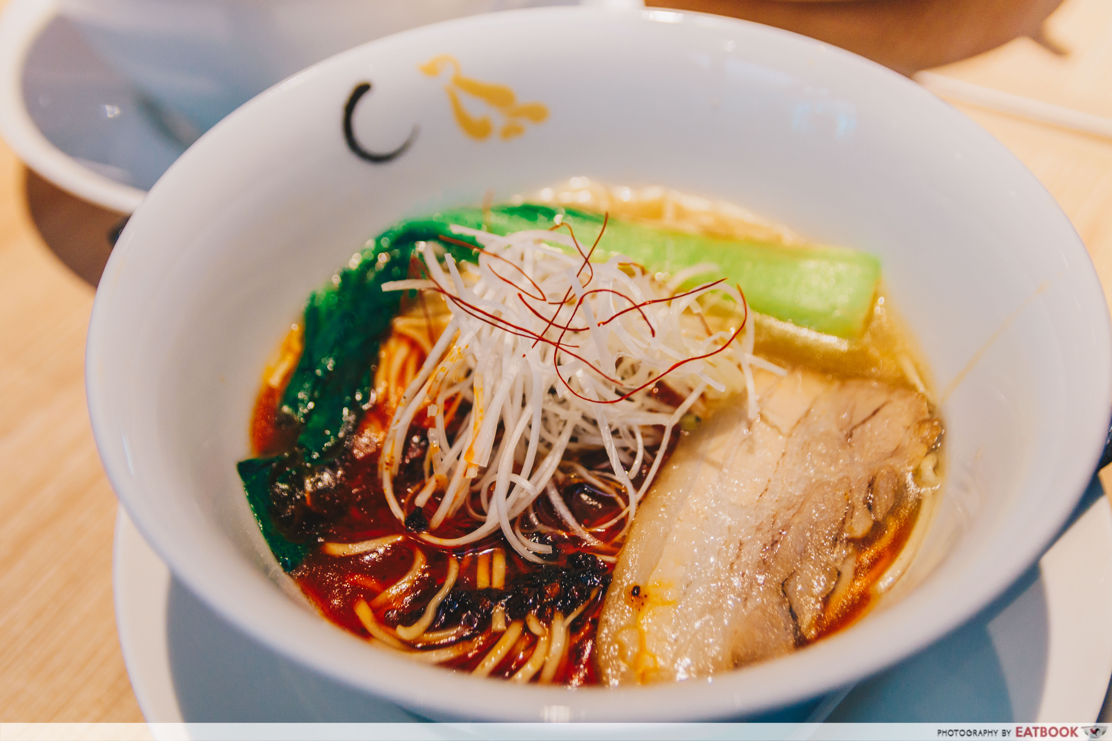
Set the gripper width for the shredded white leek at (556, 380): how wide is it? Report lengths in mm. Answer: It's about 87 millimetres across.
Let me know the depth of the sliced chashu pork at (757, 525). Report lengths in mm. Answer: I'd estimate 168 millimetres.
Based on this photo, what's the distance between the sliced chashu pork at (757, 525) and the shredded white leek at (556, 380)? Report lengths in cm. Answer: roughly 5.1 centimetres
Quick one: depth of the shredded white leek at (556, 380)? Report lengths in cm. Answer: It's 17.5 centimetres away.
